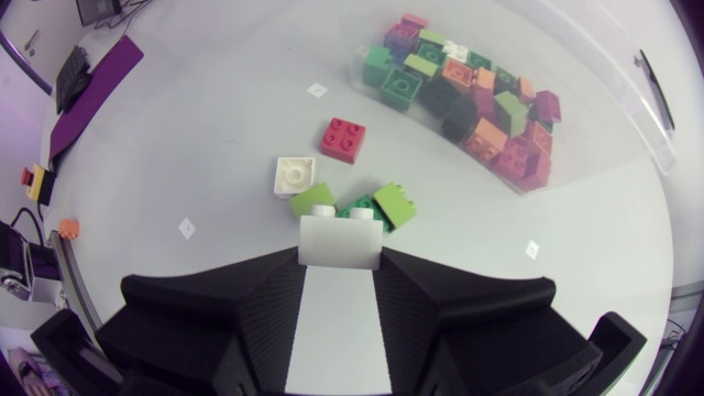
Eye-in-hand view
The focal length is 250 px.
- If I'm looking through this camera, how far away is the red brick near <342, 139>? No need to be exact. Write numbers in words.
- Eight inches
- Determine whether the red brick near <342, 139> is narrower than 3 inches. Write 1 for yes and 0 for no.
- 1
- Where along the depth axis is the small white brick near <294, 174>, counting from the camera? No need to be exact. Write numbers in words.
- Eight inches
